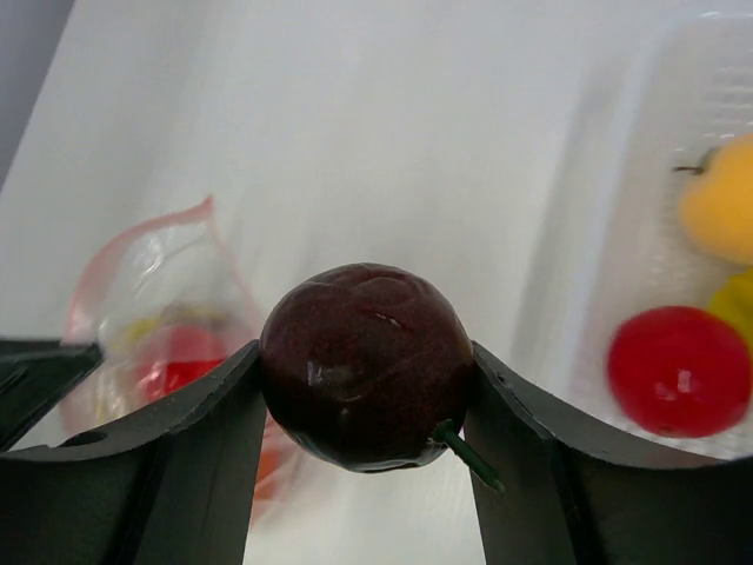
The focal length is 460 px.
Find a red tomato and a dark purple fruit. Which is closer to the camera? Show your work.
Red tomato: pixel (678, 365), depth: about 24.9 cm
Dark purple fruit: pixel (367, 352), depth: about 10.4 cm
Compare the depths: 10.4 < 24.9
Closer to the camera: dark purple fruit
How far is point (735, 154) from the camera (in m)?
0.26
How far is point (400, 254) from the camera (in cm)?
40.4
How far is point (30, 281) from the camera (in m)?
0.56
